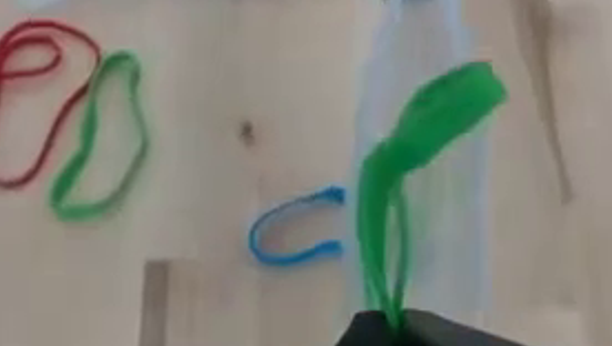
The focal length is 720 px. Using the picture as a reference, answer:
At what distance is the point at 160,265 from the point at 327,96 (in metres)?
0.104

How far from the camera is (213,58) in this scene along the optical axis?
1.040 feet

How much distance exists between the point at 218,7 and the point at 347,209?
0.112 metres

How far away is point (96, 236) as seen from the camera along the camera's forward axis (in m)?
0.273

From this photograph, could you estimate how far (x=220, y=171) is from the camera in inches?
11.53

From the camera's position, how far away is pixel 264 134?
0.995 feet

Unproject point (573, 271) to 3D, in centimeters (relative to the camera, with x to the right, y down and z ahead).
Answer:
(11.1, 4.1, 29.5)

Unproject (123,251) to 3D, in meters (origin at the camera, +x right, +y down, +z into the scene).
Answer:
(-0.069, 0.030, 0.272)

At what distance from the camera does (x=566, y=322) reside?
0.284 meters

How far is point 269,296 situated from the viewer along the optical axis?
0.272 m

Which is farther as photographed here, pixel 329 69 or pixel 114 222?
pixel 329 69

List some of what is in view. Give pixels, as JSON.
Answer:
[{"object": "green rubber band", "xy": [409, 167]}]

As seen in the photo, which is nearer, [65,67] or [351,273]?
[351,273]

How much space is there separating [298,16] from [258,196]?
0.305 feet

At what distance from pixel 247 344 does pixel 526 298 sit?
0.114 meters

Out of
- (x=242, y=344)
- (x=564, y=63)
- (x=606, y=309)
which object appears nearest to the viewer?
(x=242, y=344)

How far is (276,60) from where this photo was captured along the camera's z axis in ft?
1.054

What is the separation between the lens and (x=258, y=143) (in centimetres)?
30.1
